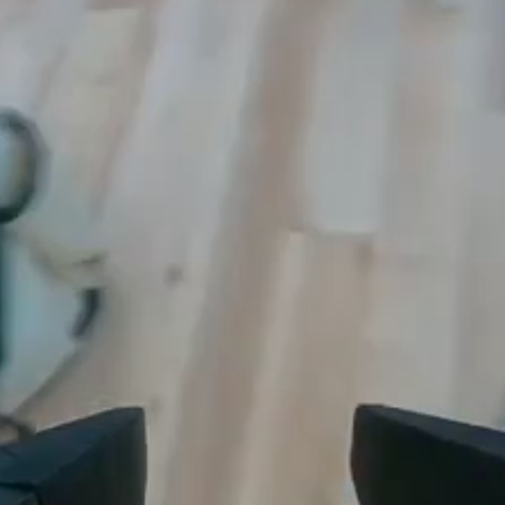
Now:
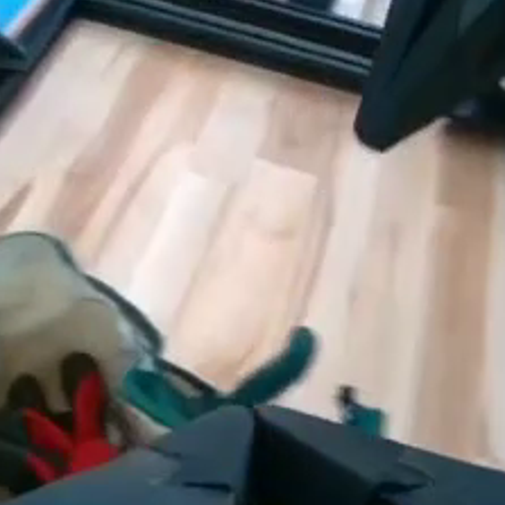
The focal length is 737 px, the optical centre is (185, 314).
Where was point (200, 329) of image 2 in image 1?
hidden
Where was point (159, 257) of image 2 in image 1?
out of view
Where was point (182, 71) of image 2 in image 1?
out of view
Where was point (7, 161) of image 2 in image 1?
out of view
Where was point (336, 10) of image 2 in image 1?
out of view
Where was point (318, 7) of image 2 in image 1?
out of view
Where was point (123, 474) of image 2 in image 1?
on the gripper
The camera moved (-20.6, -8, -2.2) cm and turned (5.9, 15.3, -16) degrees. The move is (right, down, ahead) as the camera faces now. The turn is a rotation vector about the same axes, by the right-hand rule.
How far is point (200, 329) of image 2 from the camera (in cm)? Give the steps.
Match in image 1: hidden, so can't triangulate
Depth ≈ 44.0 cm
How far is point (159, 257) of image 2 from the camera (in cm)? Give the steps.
Match in image 1: out of view, so can't triangulate
Depth ≈ 46.9 cm
